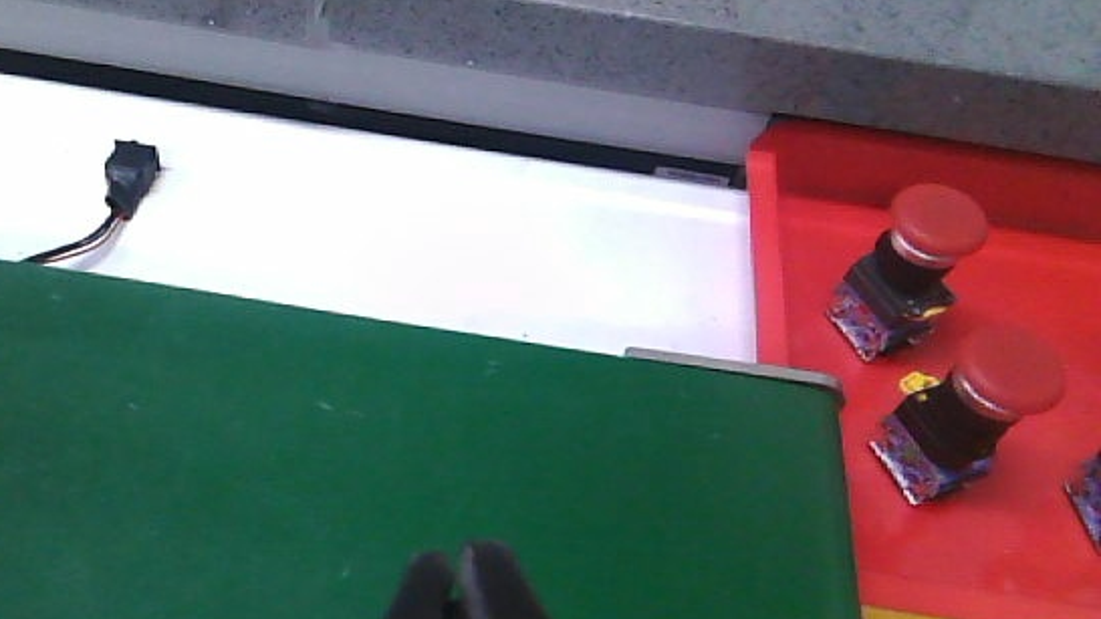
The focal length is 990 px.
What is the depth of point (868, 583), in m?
0.35
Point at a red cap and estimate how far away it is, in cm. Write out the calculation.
Position in the image: (1009, 374)
Endpoints: (1008, 327), (1008, 420)
Span in pixels = 420 − 327 = 93 px
Physical span ≈ 3.4 cm
Depth = focal length × physical span / span in pixels = 990 × 3.4 / 93 = 36.2 cm
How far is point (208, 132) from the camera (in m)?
0.51
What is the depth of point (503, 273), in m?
0.47
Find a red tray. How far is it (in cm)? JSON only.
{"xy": [1005, 555], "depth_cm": 39.1}
